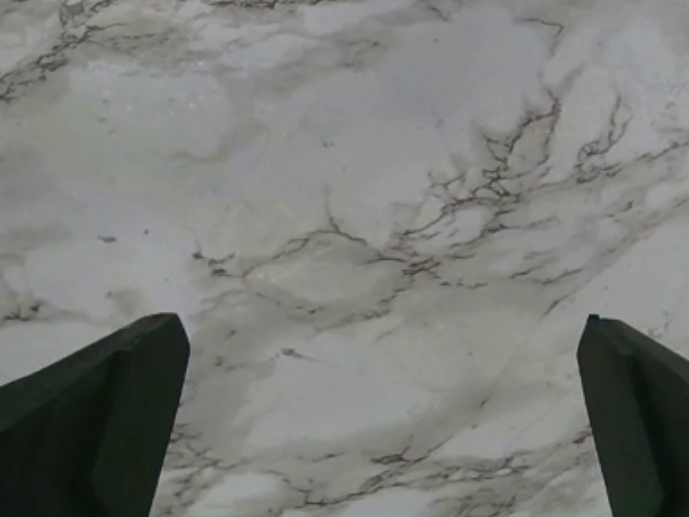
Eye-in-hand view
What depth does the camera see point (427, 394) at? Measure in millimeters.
about 301 mm
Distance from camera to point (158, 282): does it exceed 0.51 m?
no
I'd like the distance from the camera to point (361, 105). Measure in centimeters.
about 25.4 cm
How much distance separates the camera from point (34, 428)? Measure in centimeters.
about 9.7 cm
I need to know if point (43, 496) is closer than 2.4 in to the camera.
no
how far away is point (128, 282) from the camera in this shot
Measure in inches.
about 11.0 in
